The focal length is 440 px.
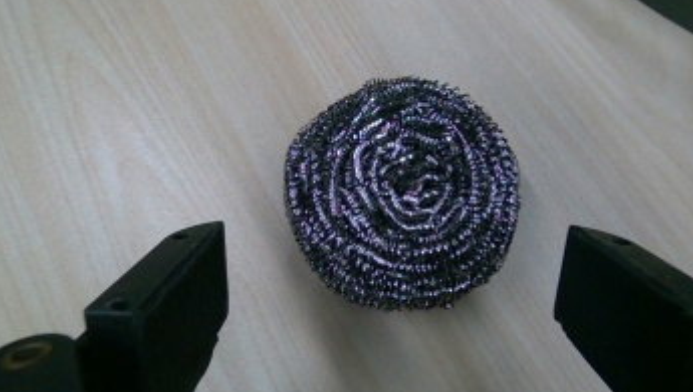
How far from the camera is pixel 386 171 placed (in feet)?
0.340

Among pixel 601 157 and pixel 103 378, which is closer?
pixel 103 378

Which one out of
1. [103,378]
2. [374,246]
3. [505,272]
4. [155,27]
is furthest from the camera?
[155,27]

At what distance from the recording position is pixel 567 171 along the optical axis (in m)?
0.139

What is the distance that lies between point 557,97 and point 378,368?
105 millimetres

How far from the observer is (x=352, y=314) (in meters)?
0.135

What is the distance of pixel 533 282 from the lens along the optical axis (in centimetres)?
13.4

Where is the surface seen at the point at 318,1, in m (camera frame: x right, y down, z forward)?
(-0.010, -0.068, 0.155)

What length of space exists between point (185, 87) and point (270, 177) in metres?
0.044

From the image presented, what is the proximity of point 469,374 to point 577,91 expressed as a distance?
0.098 m

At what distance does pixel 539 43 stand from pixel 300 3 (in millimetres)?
83

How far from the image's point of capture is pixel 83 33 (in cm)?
15.7

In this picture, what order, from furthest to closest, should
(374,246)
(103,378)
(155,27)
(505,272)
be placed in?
(155,27)
(505,272)
(374,246)
(103,378)

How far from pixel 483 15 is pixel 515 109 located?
0.115ft

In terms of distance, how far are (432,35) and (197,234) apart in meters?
0.107

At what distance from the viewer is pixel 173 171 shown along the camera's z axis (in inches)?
5.76

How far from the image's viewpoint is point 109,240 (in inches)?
5.64

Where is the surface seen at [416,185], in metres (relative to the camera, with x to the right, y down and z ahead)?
(0.017, -0.002, 0.103)

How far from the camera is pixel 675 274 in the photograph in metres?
0.070

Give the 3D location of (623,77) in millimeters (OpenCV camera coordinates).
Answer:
(91, -39, 144)

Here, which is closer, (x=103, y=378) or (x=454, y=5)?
(x=103, y=378)

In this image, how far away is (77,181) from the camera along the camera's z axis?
5.80 inches

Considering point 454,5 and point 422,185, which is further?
point 454,5
